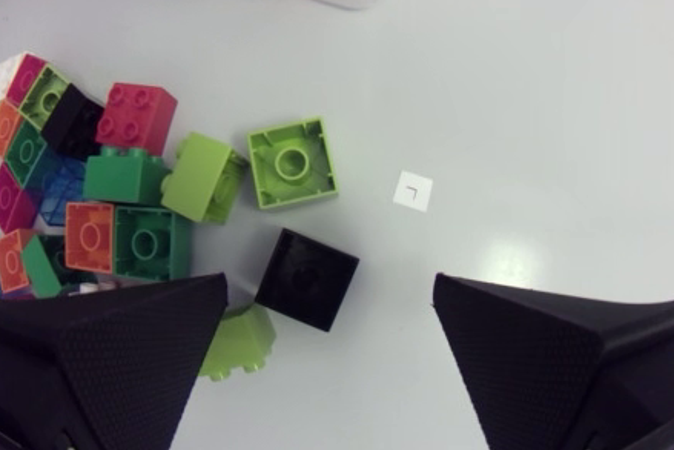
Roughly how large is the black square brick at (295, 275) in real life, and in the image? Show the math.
True size ≈ 3.1 cm
Endpoints: (268, 264), (343, 296)
Size in the image = √((343 − 268)² + (296 − 264)²) = 82 px
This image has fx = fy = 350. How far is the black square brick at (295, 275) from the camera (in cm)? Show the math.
Distance from the camera = focal length × true size / size in the image = 350 × 3.1 / 82 = 13.2 cm
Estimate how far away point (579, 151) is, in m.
0.158
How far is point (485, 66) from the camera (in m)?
0.163
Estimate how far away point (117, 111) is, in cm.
14.1
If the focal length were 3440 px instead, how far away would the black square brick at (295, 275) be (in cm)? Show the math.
Distance from the camera = focal length × true size / size in the image = 3440 × 3.1 / 82 = 130.0 cm
